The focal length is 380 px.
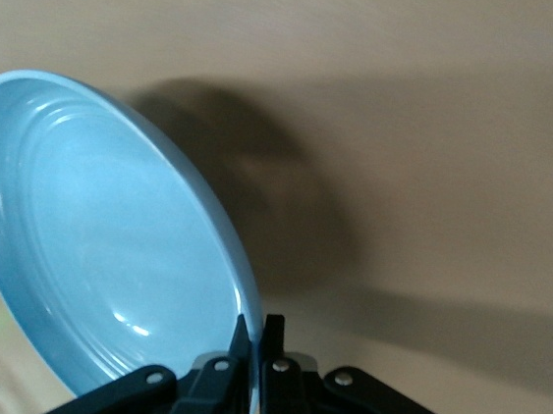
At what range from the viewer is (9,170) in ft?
0.663

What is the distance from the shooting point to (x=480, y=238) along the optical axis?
0.440ft

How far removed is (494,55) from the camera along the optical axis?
0.361 ft

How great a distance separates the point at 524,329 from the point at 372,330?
0.062 m

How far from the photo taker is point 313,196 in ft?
0.538

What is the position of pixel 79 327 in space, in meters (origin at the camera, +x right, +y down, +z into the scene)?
(-0.124, 0.076, 0.242)

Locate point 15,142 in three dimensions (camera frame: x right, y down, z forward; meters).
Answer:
(-0.128, -0.032, 0.188)

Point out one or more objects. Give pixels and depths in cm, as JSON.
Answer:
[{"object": "plate", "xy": [109, 239], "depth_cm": 20.0}]

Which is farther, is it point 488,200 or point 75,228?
point 75,228

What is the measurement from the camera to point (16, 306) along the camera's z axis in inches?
9.38

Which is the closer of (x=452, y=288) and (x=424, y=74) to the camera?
(x=424, y=74)

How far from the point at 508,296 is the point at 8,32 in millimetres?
305

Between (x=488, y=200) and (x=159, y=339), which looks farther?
(x=159, y=339)

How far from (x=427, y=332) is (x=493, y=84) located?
0.340ft

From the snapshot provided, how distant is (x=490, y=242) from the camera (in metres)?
0.133

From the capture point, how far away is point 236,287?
0.130 m

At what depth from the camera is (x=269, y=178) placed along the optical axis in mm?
173

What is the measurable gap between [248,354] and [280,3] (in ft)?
0.415
